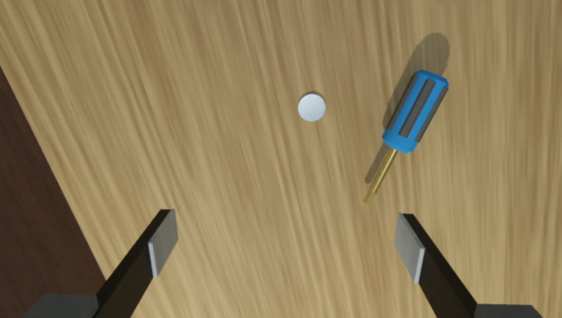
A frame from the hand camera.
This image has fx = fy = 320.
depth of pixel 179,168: 24.1 cm
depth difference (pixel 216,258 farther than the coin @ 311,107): 4.1 cm
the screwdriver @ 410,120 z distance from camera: 20.7 cm
